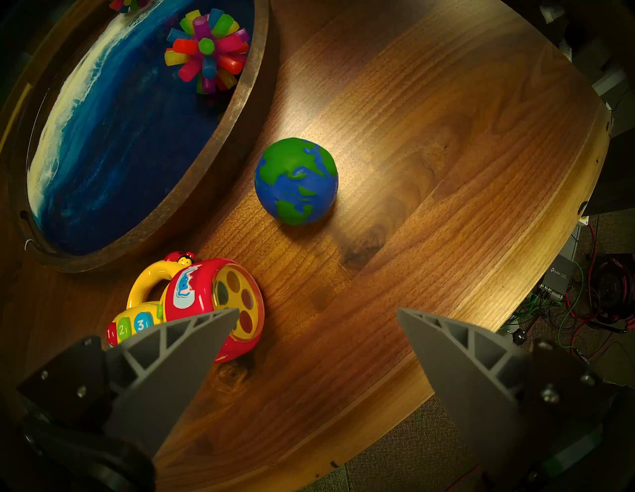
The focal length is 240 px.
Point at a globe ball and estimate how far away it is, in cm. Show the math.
Location: (295, 182)
Endpoints: (257, 166), (336, 197)
Span in pixels = √((336 − 257)² + (197 − 166)²) = 85 px
True span ≈ 6.0 cm
Distance = focal length × true span / span in pixels = 240 × 6.0 / 85 = 16.9 cm
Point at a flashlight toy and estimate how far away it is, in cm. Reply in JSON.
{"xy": [205, 302], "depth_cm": 14.7}
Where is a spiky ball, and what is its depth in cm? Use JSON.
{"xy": [208, 51], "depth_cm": 16.4}
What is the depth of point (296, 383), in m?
0.217
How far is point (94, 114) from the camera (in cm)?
22.9
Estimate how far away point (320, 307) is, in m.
0.216
